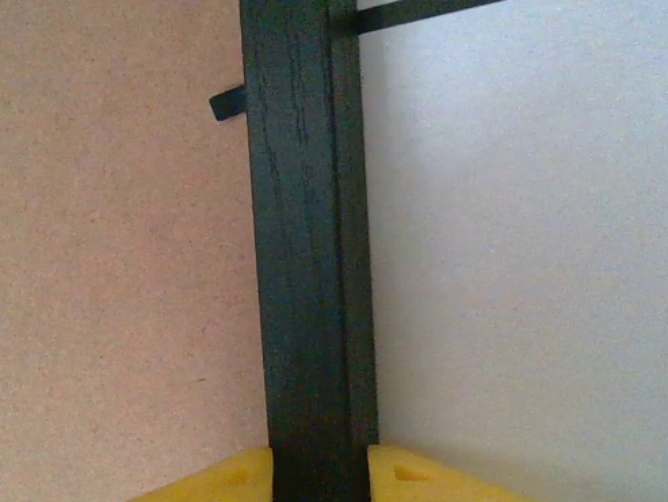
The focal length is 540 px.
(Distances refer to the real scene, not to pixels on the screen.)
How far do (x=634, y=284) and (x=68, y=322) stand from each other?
0.116m

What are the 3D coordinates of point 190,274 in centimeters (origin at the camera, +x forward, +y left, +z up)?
(10.9, 3.0, -0.5)

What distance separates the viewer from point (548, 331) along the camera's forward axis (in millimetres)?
86

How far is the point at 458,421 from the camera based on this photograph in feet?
0.299

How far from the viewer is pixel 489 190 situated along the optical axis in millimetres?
88

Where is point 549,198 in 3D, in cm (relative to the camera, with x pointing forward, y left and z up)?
(8.5, -3.3, 0.8)

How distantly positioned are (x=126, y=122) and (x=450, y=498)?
9.5 cm

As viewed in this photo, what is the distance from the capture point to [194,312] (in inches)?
4.30

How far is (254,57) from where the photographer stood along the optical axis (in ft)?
0.298

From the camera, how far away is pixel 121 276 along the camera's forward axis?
0.116 m

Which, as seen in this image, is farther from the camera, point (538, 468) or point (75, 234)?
point (75, 234)

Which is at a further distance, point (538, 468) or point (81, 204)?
point (81, 204)

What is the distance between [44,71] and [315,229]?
0.080m

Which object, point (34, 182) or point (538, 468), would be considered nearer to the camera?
point (538, 468)

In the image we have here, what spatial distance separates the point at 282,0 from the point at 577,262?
0.205 ft

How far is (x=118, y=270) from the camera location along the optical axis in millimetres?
116

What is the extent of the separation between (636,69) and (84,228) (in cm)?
10.9

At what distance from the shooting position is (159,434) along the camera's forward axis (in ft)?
0.376

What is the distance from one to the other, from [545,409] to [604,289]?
2.1 cm

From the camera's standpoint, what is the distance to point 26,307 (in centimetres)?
12.7

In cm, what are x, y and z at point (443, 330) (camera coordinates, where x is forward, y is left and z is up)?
(9.1, -1.9, -1.4)
